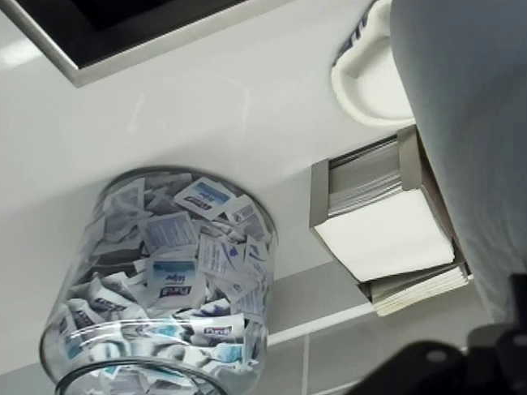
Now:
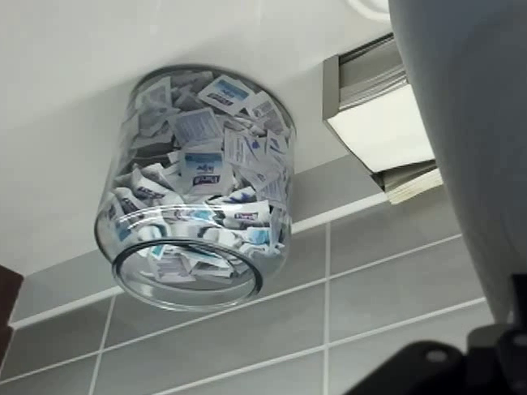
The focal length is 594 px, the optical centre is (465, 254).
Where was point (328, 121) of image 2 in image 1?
[315, 228]
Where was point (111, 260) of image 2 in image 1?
[55, 381]
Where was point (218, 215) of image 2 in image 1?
[186, 331]
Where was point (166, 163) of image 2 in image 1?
[131, 272]
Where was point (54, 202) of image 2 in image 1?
[2, 308]
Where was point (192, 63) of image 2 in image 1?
[170, 165]
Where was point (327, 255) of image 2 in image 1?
[304, 371]
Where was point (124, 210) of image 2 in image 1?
[77, 324]
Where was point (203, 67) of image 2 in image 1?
[182, 169]
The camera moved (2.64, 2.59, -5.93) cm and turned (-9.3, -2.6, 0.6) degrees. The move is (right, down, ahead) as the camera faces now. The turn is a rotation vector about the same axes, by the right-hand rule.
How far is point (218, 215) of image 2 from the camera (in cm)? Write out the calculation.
Match in image 1: (186, 331)
Lens distortion: small
Without the rotation = (186, 331) rotated by (9.3, 2.6, -0.6) degrees = (221, 236)
Disparity in y = 236 - 215 = 21 px
Pixels from centre = 236 - 254 = -18 px
Depth = (focal length × move down - pixels from centre × move ahead) / disparity = (594 × 2.59 - (-18) × (-5.93)) / 21 = (1538.46 - 106.74) / 21 = 1431.72 / 21 = 68.2 cm
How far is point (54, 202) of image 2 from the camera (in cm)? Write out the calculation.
Match in image 1: (2, 308)
Lens distortion: small
Without the rotation = (2, 308) rotated by (9.3, 2.6, -0.6) degrees = (45, 216)
Disparity in y = 216 - 202 = 14 px
Pixels from centre = 216 - 254 = -38 px
Depth = (focal length × move down - pixels from centre × move ahead) / disparity = (594 × 2.59 - (-38) × (-5.93)) / 14 = (1538.46 - 225.34) / 14 = 1313.12 / 14 = 93.8 cm
